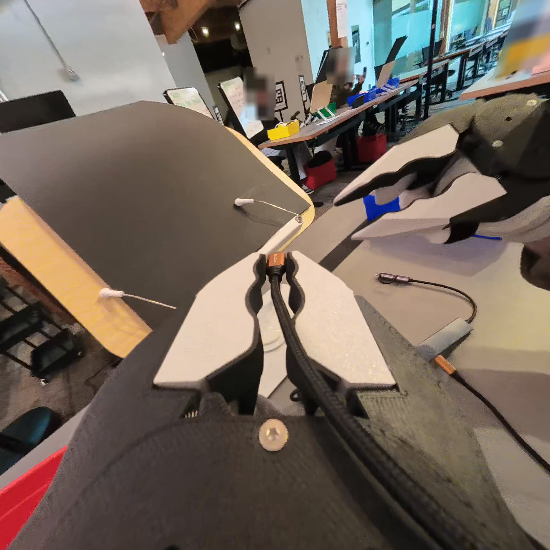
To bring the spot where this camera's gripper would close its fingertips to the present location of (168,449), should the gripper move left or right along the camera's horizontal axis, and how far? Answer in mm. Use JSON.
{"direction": "left", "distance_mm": 22}

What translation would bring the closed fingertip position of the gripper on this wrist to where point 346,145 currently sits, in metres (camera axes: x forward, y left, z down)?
(2.857, -0.932, -1.674)

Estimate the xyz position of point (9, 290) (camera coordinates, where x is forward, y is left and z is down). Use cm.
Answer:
(155.3, 178.6, 10.3)

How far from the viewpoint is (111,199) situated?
276mm

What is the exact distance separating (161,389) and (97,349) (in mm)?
2188

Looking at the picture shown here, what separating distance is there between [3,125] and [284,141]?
74.91 inches

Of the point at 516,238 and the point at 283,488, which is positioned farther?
the point at 516,238

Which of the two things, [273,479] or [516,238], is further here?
[516,238]

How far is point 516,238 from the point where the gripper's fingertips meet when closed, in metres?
0.244

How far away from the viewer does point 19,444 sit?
1.188 metres

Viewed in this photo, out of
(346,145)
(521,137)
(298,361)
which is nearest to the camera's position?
(298,361)

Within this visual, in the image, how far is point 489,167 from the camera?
0.166m

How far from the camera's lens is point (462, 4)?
465.1 cm

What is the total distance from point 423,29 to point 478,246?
722.7 cm

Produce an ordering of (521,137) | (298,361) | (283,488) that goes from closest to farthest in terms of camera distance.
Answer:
(283,488) < (298,361) < (521,137)

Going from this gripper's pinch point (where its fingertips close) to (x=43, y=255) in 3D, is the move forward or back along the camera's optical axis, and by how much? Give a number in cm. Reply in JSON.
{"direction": "forward", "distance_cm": 8.5}

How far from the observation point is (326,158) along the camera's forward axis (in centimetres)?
290.0

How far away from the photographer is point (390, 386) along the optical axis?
6.2 cm

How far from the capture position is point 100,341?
0.711 ft

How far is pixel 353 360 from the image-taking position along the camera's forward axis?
0.069 meters

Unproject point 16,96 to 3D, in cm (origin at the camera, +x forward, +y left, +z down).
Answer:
(276.9, 309.8, -213.6)

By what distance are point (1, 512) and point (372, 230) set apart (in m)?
0.444

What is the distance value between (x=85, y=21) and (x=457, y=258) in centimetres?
498.2

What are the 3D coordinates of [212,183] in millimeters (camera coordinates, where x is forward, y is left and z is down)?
(332, 90, -132)

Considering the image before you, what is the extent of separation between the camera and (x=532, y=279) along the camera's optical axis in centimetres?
25.3

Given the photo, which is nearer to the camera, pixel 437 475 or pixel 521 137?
pixel 437 475

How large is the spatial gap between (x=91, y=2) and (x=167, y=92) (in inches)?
144.84
